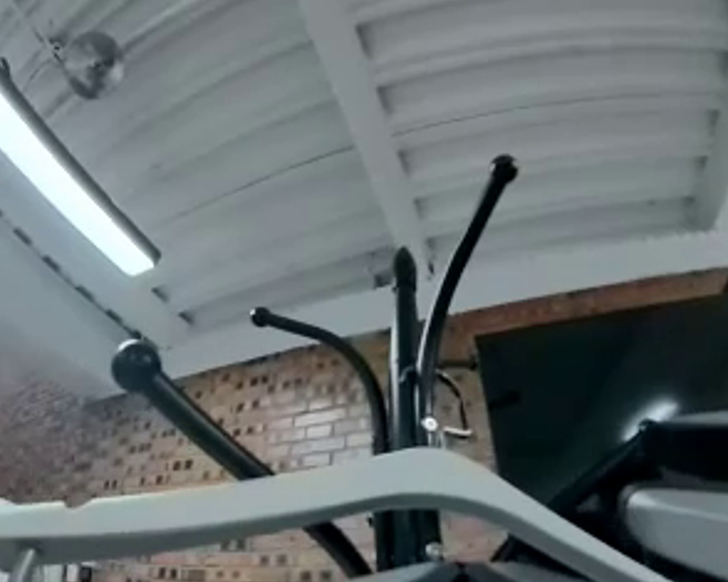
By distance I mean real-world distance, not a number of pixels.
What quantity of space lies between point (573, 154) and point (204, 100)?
1420 mm

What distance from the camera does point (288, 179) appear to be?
1.605 m

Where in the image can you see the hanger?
[382, 489]

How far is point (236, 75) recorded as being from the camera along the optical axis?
51.60 inches

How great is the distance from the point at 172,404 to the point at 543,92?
1518 mm

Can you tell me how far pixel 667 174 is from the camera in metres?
1.371

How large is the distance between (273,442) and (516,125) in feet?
5.022

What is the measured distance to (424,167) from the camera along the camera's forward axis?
59.65 inches

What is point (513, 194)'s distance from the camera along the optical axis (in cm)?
155.2

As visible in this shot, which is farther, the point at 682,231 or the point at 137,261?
the point at 682,231

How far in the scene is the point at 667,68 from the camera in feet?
3.520

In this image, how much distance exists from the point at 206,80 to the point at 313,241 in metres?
0.806

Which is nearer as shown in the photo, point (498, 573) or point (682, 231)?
point (498, 573)

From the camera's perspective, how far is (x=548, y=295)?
4.625 feet

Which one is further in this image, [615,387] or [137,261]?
[137,261]

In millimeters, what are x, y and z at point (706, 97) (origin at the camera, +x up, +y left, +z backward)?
(876, -1288, -1096)

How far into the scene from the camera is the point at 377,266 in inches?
75.69

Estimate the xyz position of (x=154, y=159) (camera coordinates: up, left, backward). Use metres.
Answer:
(0.564, 0.868, -1.536)
